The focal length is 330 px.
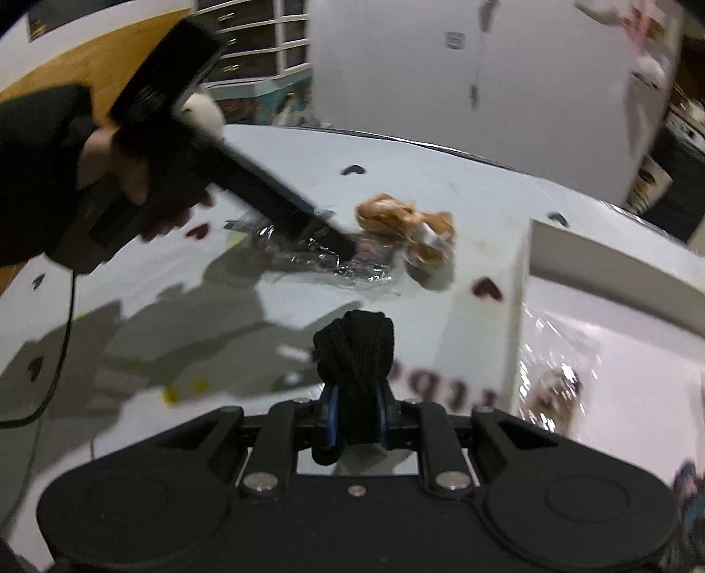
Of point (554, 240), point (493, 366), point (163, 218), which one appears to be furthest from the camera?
point (554, 240)

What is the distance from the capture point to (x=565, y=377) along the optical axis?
0.625 feet

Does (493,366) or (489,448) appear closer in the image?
(489,448)

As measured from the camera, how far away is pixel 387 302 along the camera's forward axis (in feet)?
0.849

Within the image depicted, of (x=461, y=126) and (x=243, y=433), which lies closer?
(x=243, y=433)

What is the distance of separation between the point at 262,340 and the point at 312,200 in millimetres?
182

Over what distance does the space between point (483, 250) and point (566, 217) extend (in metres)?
0.156

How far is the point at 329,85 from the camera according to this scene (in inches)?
37.67

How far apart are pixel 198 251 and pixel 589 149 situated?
3.569 feet

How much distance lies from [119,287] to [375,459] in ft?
0.966

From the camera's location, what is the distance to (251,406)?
0.204 meters

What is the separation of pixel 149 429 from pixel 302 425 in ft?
0.571

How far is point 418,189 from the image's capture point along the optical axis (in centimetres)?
36.0

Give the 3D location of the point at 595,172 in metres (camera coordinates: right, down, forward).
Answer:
(0.768, -0.437, 0.797)

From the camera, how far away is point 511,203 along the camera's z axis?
1.143 ft

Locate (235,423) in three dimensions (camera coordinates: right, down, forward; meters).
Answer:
(-0.034, 0.032, 0.081)

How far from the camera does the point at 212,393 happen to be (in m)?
0.209

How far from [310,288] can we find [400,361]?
9.6 centimetres

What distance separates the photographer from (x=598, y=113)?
65.5cm

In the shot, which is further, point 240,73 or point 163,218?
point 240,73

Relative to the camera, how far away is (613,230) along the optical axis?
32.8cm

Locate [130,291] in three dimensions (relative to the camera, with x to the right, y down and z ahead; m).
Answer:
(-0.228, -0.015, 0.269)

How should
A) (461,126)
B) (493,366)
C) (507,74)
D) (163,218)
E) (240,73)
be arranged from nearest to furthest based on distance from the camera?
(163,218) → (493,366) → (507,74) → (240,73) → (461,126)
